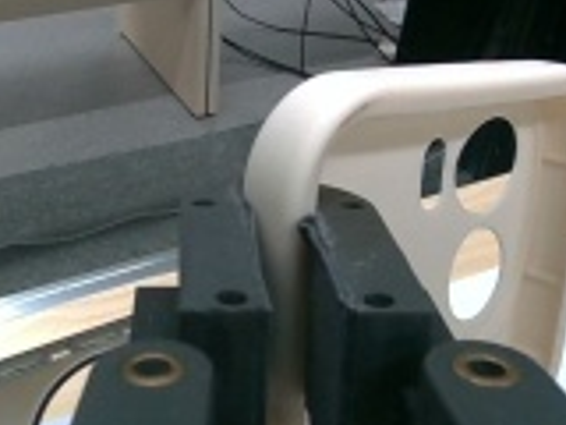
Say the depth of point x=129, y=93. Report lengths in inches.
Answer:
77.7 inches
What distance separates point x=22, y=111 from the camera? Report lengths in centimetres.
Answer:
186.4 centimetres
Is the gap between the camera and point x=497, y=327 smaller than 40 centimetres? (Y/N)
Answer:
Y
